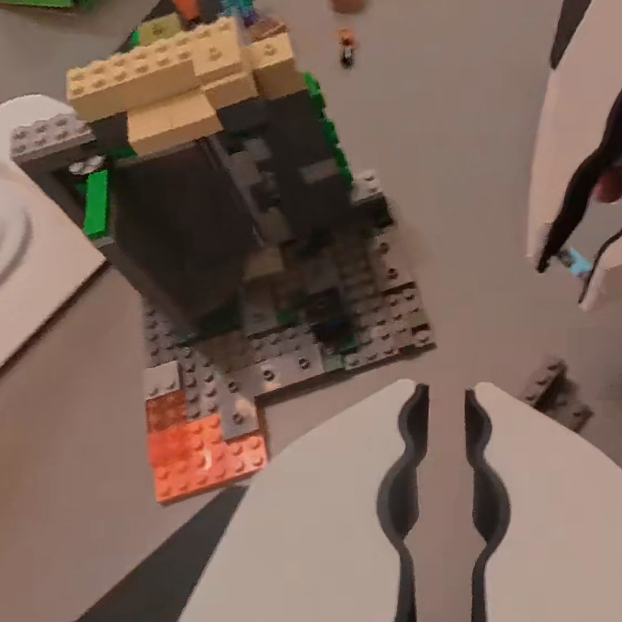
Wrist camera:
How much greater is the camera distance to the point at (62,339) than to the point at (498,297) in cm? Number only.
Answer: 7.1
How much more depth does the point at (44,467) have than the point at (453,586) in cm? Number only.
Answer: 9.5
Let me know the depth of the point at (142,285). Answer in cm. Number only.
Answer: 26.9
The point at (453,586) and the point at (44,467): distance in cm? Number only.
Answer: 18.9
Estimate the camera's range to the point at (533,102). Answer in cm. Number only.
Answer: 32.7
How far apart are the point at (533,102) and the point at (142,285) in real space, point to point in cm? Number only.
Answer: 21.5
